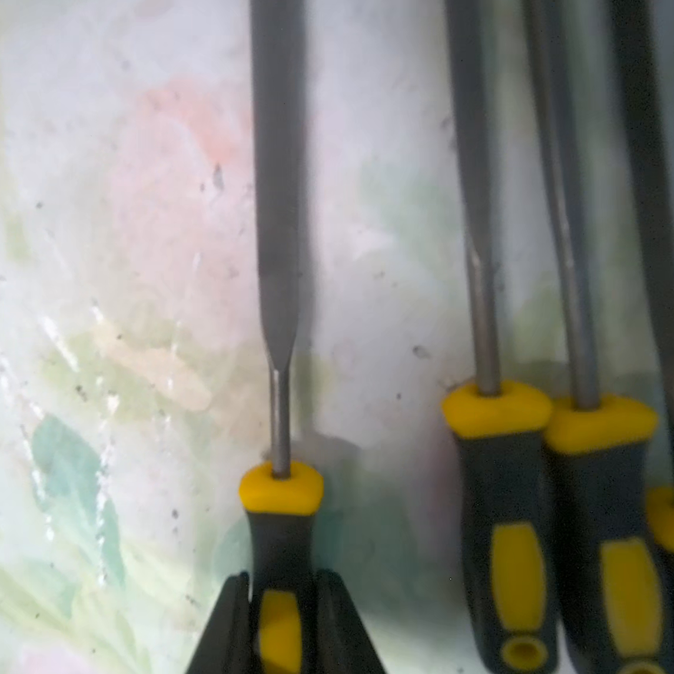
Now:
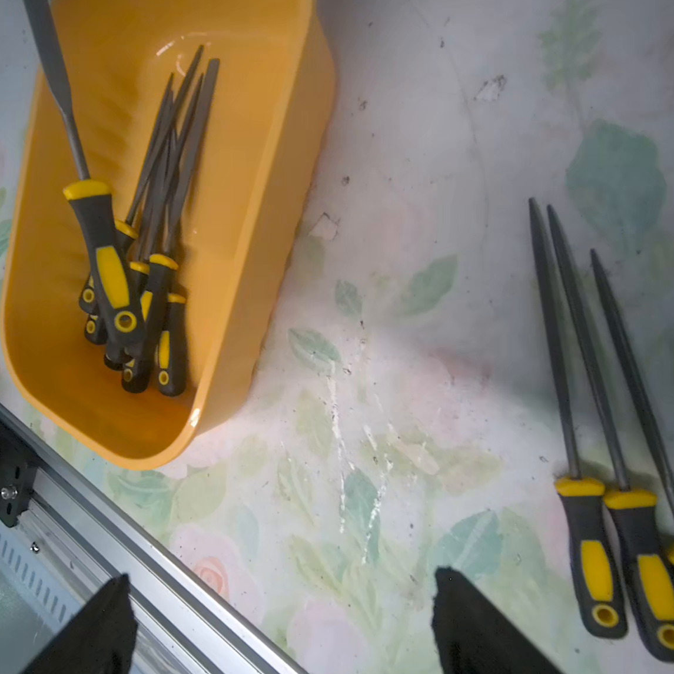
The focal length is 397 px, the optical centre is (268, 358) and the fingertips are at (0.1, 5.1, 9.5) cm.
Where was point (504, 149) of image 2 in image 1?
out of view
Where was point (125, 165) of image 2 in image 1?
out of view
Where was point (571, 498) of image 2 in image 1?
[481, 440]
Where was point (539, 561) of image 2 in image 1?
[407, 549]
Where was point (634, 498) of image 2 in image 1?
[609, 425]
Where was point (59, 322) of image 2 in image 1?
out of view
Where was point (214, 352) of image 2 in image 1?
out of view
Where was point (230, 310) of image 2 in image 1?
out of view
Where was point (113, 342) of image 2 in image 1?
out of view
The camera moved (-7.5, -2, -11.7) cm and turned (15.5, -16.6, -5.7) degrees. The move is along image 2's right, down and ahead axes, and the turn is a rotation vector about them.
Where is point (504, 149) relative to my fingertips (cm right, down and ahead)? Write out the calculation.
Match in image 1: out of view, so can't triangulate
Estimated depth ≈ 18.3 cm
Right of the camera ≈ 10.9 cm
Down from the camera ≈ -9.0 cm
From the fingertips = (right, down, depth) - fingertips = (10.9, -9.0, 18.3) - (0.1, 5.1, 9.5) = (10.8, -14.1, 8.8) cm
Would the fingertips close on that exact spot? no
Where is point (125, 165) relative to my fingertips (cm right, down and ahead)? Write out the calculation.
Match in image 1: out of view, so can't triangulate
Estimated depth ≈ 26.6 cm
Right of the camera ≈ -9.6 cm
Down from the camera ≈ -12.1 cm
From the fingertips = (right, down, depth) - fingertips = (-9.6, -12.1, 26.6) - (0.1, 5.1, 9.5) = (-9.7, -17.2, 17.1) cm
Would the fingertips close on that exact spot? no
